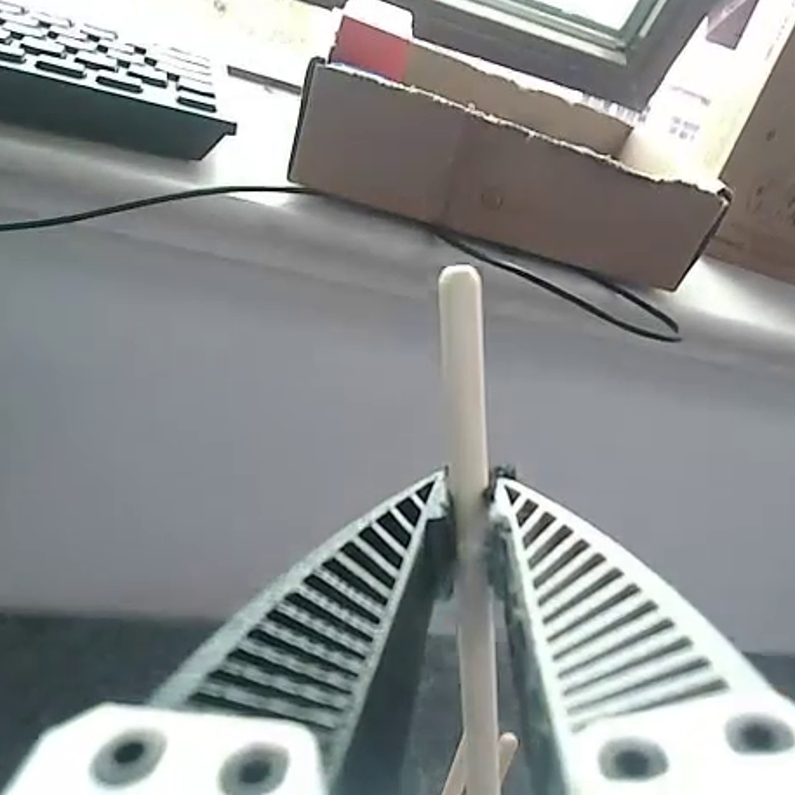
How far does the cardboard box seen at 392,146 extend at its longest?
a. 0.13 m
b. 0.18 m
b

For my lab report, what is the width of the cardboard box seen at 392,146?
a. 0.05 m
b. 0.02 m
a

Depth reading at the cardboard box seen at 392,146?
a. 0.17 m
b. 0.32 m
b

